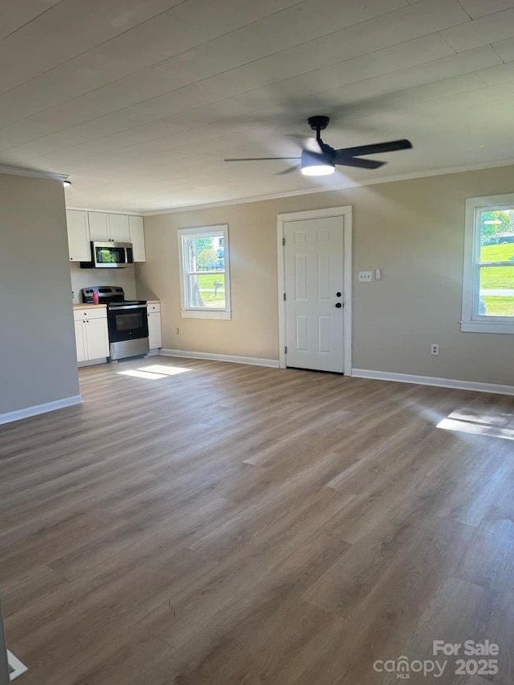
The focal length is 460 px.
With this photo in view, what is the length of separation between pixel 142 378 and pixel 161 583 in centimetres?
440

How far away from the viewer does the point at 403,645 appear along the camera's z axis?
5.60ft

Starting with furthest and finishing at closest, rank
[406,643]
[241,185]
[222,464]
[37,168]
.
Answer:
1. [241,185]
2. [37,168]
3. [222,464]
4. [406,643]

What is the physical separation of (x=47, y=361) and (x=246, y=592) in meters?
3.66

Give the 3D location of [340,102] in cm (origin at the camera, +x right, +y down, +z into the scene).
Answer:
(54, -154, 297)

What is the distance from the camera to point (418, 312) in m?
5.39

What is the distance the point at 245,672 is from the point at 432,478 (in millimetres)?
1877

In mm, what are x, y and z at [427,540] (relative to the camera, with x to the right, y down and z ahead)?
(865, 1001, 2360)

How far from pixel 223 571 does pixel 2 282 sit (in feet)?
11.8

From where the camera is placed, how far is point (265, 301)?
6716mm

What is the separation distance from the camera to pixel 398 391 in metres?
5.18

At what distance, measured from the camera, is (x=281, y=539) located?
2405 millimetres

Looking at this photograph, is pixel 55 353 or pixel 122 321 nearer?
pixel 55 353

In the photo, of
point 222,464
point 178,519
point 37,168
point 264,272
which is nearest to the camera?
point 178,519

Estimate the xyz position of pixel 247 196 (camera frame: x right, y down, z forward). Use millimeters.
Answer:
(-132, -2040, 6498)

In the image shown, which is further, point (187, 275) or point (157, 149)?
point (187, 275)

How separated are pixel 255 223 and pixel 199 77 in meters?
4.12

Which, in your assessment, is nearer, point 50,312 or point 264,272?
point 50,312

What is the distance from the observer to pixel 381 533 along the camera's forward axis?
2430mm

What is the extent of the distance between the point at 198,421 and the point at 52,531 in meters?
1.93

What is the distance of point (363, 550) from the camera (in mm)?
2301

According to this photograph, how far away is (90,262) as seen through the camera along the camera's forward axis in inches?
291

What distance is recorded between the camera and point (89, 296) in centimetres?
749
